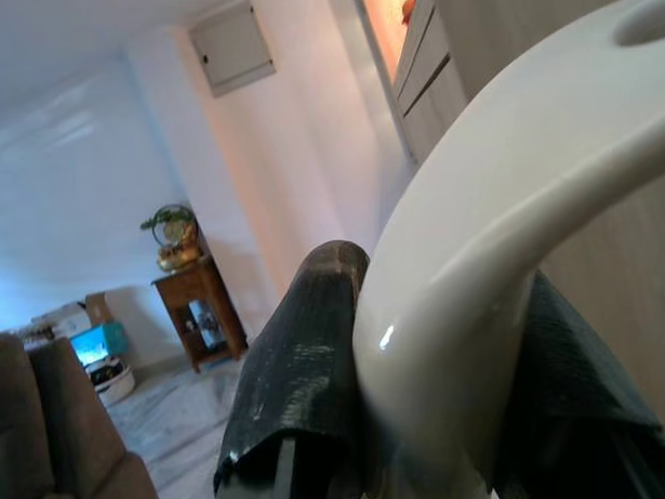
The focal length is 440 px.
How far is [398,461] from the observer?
0.06 meters

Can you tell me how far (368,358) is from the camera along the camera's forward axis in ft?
0.19

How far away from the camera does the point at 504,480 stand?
6.4 cm

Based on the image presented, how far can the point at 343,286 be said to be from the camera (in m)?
0.07

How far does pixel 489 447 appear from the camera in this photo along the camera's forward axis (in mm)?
62

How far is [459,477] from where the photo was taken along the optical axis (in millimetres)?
63

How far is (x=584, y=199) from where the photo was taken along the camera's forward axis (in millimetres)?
54

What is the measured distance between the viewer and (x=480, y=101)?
0.231 feet

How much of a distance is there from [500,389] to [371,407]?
0.02 metres

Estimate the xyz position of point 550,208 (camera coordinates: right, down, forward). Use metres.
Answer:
(0.028, -0.005, 0.056)

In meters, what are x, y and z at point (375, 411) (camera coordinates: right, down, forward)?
(0.006, 0.022, 0.059)

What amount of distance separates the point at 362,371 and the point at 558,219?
0.03 m

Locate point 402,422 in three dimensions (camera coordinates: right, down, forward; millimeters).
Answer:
(9, 23, 58)

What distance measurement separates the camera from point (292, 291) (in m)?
0.08
